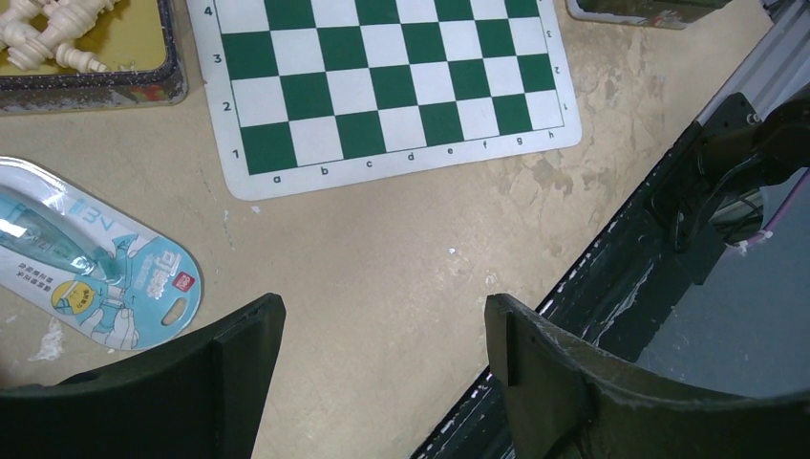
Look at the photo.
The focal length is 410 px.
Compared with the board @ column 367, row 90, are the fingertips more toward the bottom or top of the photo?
Bottom

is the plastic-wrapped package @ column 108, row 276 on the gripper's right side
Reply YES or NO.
NO

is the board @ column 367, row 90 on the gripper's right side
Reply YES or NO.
NO

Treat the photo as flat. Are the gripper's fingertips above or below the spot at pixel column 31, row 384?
Above

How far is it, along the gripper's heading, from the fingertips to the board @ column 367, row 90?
About 24.1 centimeters

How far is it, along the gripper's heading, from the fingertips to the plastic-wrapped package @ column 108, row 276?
About 8.4 centimeters

